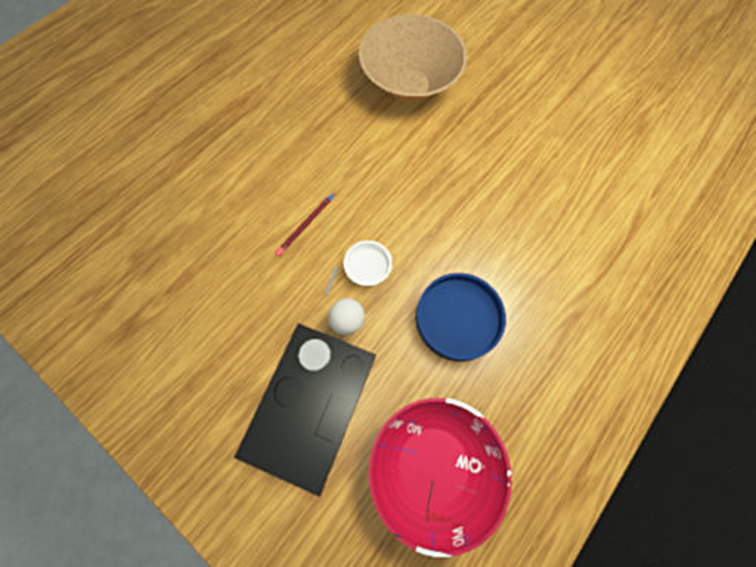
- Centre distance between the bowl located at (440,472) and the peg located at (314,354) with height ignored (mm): 166 millimetres
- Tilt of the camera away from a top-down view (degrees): 18°
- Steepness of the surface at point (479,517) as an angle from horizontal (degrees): 56°
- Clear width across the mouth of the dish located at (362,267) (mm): 50 millimetres
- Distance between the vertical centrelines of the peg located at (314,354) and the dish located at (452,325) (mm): 166 millimetres
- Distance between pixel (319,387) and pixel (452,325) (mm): 162 millimetres
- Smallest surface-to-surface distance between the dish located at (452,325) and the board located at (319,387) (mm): 54 millimetres
